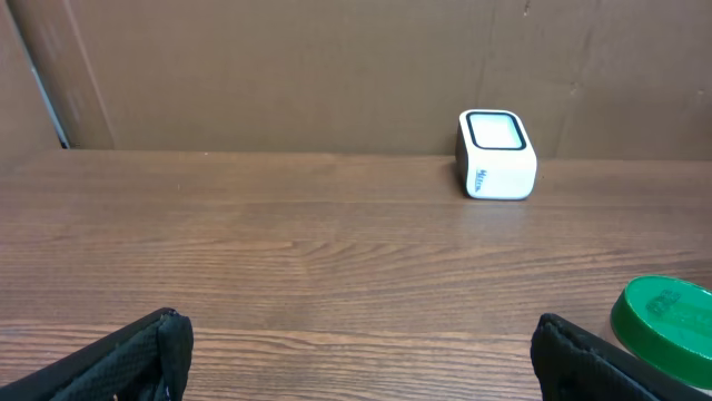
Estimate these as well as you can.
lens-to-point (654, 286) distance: 0.232 m
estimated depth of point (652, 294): 0.226 m
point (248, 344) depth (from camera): 0.290 m
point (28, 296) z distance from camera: 0.333 m
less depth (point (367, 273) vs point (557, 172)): point (367, 273)
